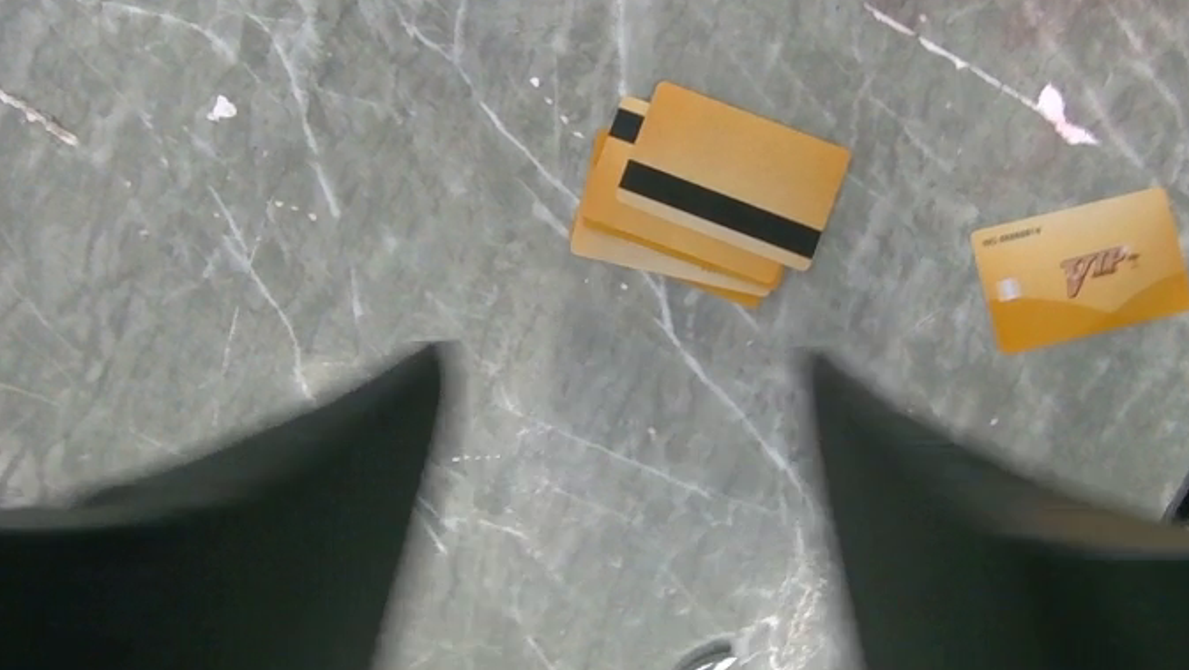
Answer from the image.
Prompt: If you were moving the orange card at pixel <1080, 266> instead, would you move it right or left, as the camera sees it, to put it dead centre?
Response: left

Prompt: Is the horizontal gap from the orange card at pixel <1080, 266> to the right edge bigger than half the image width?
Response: no

